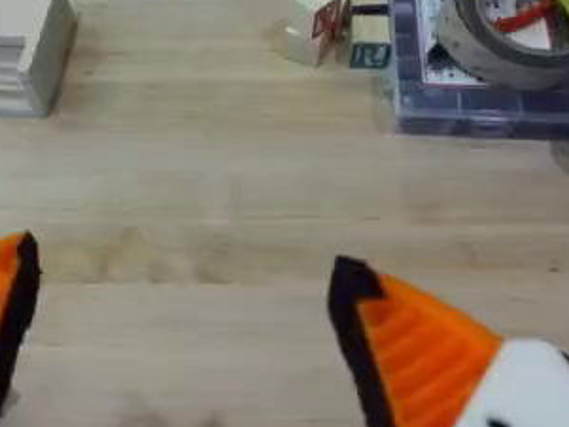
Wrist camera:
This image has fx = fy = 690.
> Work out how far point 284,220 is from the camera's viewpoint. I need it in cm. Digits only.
50.6
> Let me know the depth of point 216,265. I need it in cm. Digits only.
48.3
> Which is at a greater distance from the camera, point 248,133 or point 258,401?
point 248,133
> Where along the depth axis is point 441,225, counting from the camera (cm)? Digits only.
51.3
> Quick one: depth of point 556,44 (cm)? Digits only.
55.9
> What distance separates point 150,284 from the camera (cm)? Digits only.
47.1
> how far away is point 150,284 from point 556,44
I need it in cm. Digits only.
35.4
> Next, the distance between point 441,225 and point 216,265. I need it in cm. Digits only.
16.2
